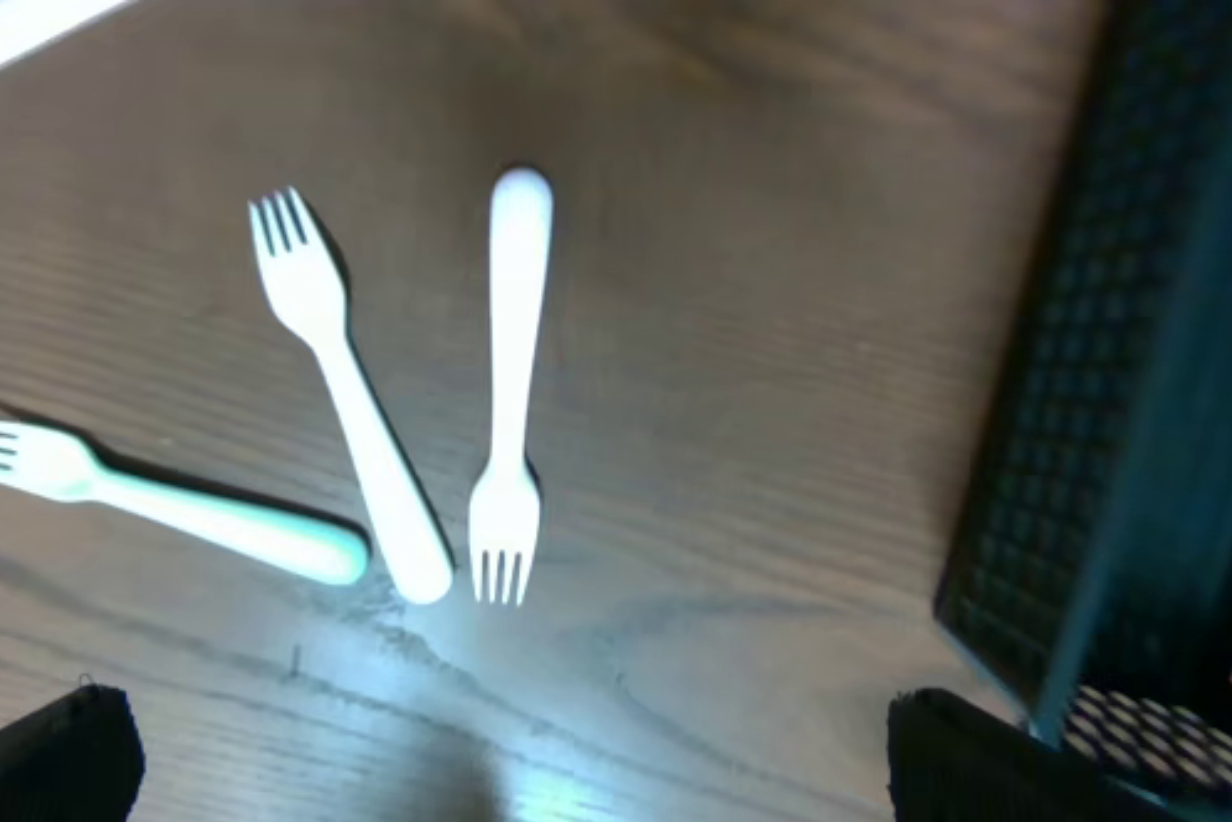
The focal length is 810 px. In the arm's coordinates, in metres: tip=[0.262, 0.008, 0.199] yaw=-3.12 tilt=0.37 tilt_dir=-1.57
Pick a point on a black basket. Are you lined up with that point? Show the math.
Black basket: at (1173, 214)
Spot straight below the gripper: (493, 490)
Offset right in the image ≈ 0.189 m
Offset up in the image ≈ 0.090 m
Image right, in the arm's axes = (cos(yaw), sin(yaw)) = (cos(-3.12), sin(-3.12)) = (-1.000, -0.022)
Image up, in the arm's axes = (-sin(yaw), cos(yaw)) = (0.022, -1.000)
Move = offset right × image right + offset up × image up = 0.189 × (-1.000, -0.022) + 0.090 × (0.022, -1.000) = (-0.187, -0.094) m
Target = tip + move = (0.262, 0.008) + (-0.187, -0.094) = (0.075, -0.086) m
Length of the move = √((-0.187)² + (-0.094)²) = 0.209 m
Lined up (within 0.02 m)? 0.209 ≥ 0.02, so no
